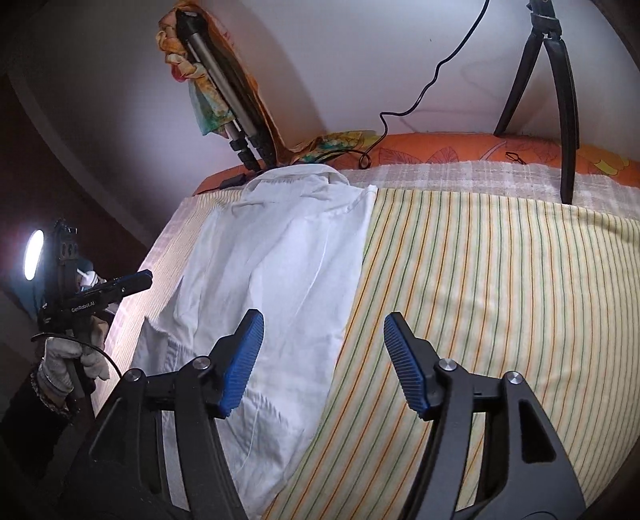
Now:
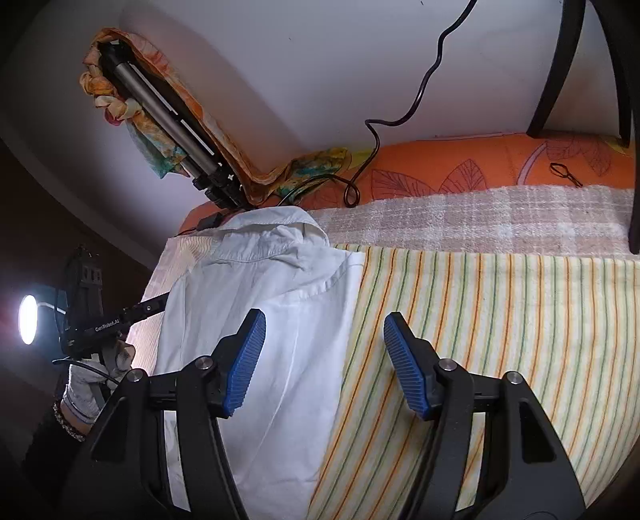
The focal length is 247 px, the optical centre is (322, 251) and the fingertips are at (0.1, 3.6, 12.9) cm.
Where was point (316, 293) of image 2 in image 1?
[340, 213]
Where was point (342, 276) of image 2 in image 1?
[362, 199]
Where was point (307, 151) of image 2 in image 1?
[330, 132]
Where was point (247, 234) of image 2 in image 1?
[278, 183]
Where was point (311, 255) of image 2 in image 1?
[338, 190]
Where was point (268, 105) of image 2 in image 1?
[307, 93]
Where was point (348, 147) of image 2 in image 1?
[362, 132]
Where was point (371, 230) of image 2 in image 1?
[379, 180]
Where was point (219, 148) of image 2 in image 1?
[264, 116]
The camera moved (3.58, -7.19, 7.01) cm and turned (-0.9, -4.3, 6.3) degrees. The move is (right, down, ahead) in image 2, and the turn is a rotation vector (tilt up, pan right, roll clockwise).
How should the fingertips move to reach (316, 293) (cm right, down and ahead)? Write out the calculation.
In image 1: (340, 213)
Lens distortion: small
Corrected for the turn = (340, 213) rotated by (0.9, 4.3, -6.3) degrees = (354, 206)
Parallax in y = 206 - 293 = -87 px
Pixels from centre = 206 - 251 = -45 px
Depth = (focal length * move down - pixels from centre * move ahead) / parallax = (247 * (-7.19) - (-45) * 7.01) / (-87) = (-1775.93 - (-315.45)) / (-87) = -1460.48 / (-87) = 16.8 cm
Right of the camera = (x - centre x) * depth / focal length = (316 - 322) * 16.8 / 247 = -0.4 cm
Down from the camera = (y - centre y) * depth / focal length = (293 - 251) * 16.8 / 247 = 2.9 cm
Offset = (right, down, depth) - fingertips = (-0.4, 2.9, 16.8) - (0.1, 3.6, 12.9) = (-0.5, -0.7, 3.9) cm
Between the fingers? no
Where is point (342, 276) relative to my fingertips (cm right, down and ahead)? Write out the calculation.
In image 1: (362, 199)
Lens distortion: small
Corrected for the turn = (362, 199) rotated by (0.9, 4.3, -6.3) degrees = (375, 189)
Parallax in y = 189 - 276 = -87 px
Pixels from centre = 189 - 251 = -62 px
Depth = (focal length * move down - pixels from centre * move ahead) / parallax = (247 * (-7.19) - (-62) * 7.01) / (-87) = (-1775.93 - (-434.62)) / (-87) = -1341.31 / (-87) = 15.4 cm
Right of the camera = (x - centre x) * depth / focal length = (342 - 322) * 15.4 / 247 = 1.2 cm
Down from the camera = (y - centre y) * depth / focal length = (276 - 251) * 15.4 / 247 = 1.6 cm
Offset = (right, down, depth) - fingertips = (1.2, 1.6, 15.4) - (0.1, 3.6, 12.9) = (1.1, -2.0, 2.5) cm
Between the fingers? no
